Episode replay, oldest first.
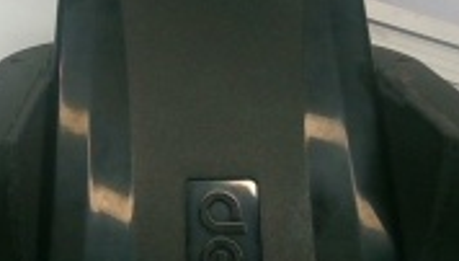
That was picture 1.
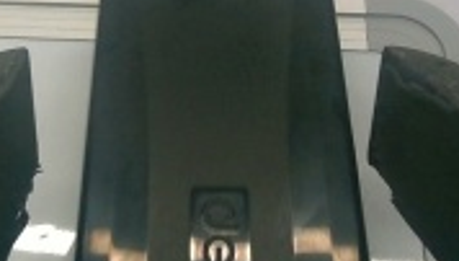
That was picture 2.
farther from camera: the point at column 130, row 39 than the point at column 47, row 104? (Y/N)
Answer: N
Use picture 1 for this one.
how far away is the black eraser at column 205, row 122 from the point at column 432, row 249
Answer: Just about 3.5 centimeters.
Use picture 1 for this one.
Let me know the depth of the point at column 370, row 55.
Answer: The camera is 9.2 centimeters from the point at column 370, row 55.
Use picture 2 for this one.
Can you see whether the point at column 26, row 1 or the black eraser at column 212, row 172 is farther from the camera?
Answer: The more distant is the point at column 26, row 1.
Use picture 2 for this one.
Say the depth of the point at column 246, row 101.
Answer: Maybe 11.1 centimeters.
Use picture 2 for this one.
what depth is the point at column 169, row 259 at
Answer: Depth: 9.7 centimeters.
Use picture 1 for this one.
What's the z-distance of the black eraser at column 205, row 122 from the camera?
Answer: Around 8.3 centimeters.
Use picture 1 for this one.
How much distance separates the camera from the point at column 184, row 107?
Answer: That's 8.4 centimeters.
